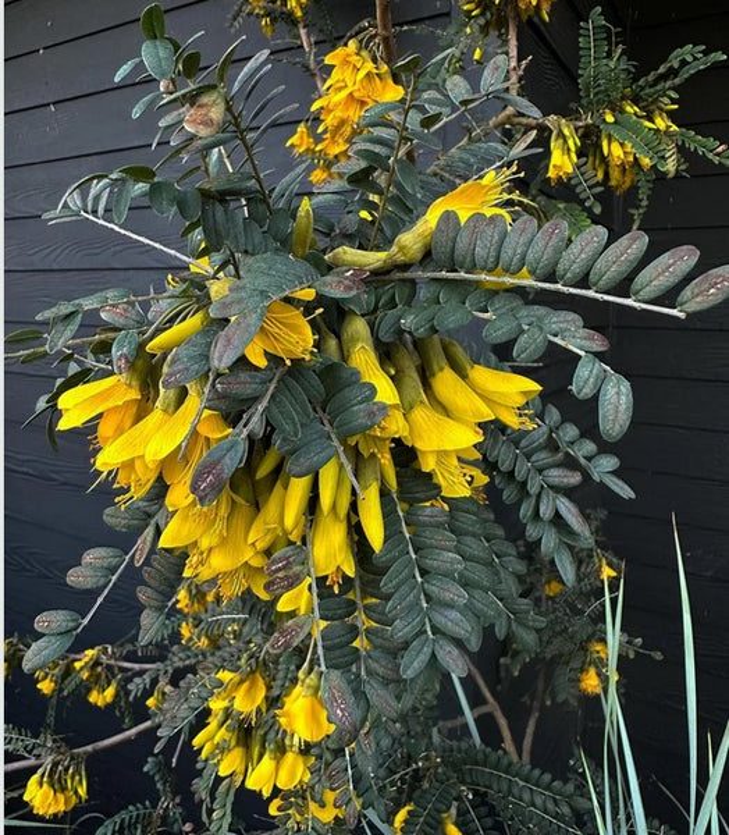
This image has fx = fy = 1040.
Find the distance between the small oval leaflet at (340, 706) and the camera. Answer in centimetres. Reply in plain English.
23.1 centimetres or so.
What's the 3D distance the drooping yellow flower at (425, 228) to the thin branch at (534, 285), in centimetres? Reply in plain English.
Best guess: 3.5 centimetres.
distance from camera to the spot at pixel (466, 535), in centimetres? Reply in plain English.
Maybe 27.3 centimetres.
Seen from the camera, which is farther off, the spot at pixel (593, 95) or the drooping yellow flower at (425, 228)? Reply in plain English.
The spot at pixel (593, 95) is farther.
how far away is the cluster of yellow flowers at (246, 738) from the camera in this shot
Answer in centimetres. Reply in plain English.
I'd say 31.9 centimetres.
